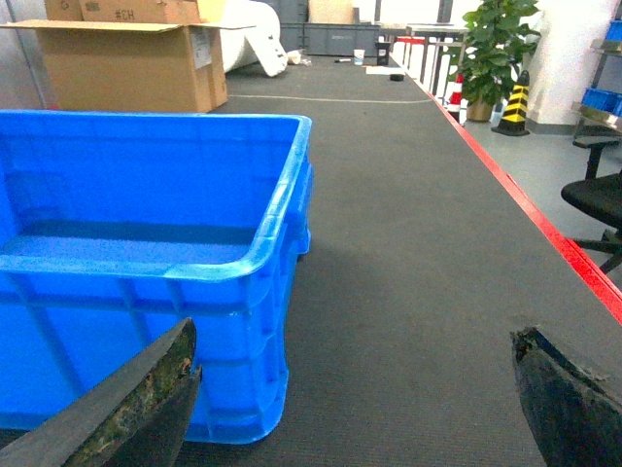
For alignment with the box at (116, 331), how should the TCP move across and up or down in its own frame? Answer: You'd move 132 millimetres to the left and 92 millimetres down.
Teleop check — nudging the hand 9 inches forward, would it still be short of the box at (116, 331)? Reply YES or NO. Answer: NO
